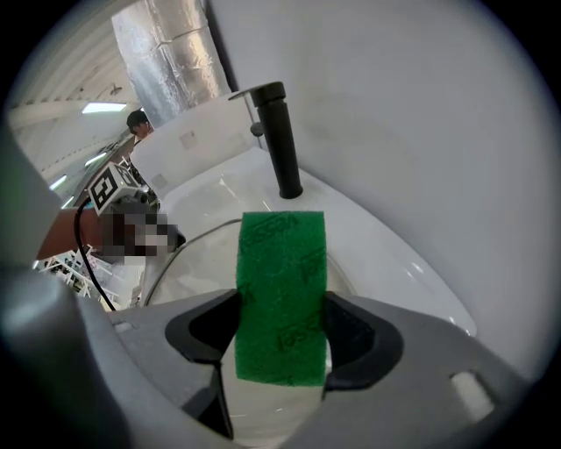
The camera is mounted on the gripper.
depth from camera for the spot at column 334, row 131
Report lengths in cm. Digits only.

16.8

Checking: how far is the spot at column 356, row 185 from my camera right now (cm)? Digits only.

17.7

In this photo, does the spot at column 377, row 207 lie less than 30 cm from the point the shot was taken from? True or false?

true

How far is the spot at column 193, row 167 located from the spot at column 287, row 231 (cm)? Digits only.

55.2

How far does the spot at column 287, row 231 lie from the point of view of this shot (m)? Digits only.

0.101

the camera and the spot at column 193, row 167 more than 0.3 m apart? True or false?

true

